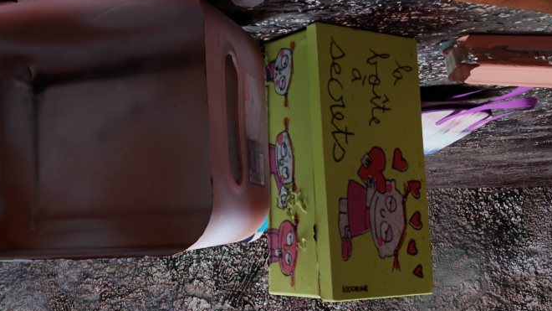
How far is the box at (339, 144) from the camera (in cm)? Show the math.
Edge pixels: (335, 24), (344, 301)
True size ≈ 23.3 cm
Size in the image = sqrt((344 - 335)^2 + (301 - 24)^2) = 277 px
Focal length ≈ 770 px
Depth = focal length * true size / size in the image = 770 * 23.3 / 277 = 64.8 cm
